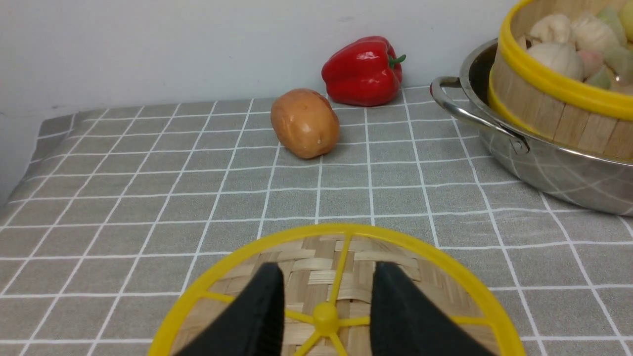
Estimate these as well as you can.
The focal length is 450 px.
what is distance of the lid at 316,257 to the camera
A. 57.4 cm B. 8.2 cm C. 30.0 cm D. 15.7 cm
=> C
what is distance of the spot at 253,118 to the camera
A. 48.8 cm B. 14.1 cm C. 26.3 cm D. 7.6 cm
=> A
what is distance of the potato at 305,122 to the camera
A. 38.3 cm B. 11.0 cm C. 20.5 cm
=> A
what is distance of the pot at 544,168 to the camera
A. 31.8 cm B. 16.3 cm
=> A
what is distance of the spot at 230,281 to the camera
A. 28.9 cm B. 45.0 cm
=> A
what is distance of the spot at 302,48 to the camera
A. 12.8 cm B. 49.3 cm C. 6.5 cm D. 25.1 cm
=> B
